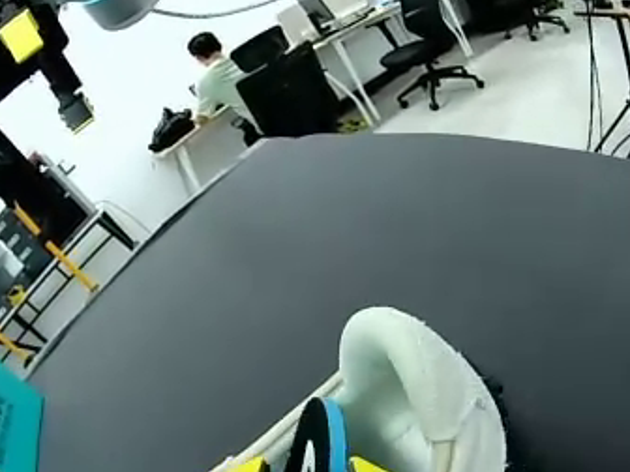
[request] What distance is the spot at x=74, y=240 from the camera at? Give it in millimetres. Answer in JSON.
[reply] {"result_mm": 2121}
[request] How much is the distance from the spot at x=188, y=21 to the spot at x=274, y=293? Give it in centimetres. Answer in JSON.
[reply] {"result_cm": 306.5}
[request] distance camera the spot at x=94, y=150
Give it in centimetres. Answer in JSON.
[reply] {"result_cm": 256.3}
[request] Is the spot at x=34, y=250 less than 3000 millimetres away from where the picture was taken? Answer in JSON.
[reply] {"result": true}
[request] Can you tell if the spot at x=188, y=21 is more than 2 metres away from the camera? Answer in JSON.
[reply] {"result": true}
